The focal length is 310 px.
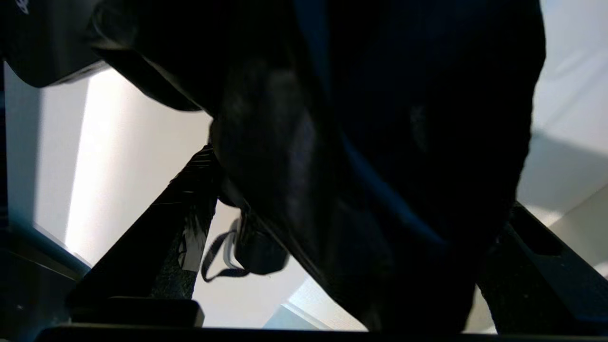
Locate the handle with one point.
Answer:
(258, 246)

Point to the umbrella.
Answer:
[380, 118]

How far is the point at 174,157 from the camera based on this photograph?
0.248m
